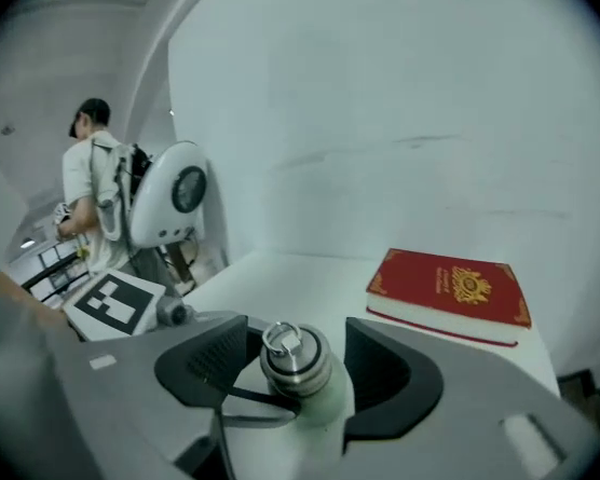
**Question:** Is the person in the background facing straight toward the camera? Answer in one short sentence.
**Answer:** No, the person is turned away from the camera.

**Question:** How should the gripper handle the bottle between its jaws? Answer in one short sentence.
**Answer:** Close the jaws gently and evenly around the bottle, keeping it upright as it is lifted.

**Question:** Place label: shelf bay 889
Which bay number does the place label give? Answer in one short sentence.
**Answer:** The label gives bay number 889.

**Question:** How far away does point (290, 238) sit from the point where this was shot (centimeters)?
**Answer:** The depth is 52.7 centimeters.

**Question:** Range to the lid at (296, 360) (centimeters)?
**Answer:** That's 10.3 centimeters.

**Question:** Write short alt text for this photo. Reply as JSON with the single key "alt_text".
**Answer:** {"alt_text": "A gripper's jaws around a bottle with a metal ring-topped cap, with a red book on a white table and a person wearing a backpack in the background."}

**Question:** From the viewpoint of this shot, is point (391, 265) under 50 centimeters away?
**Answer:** Yes

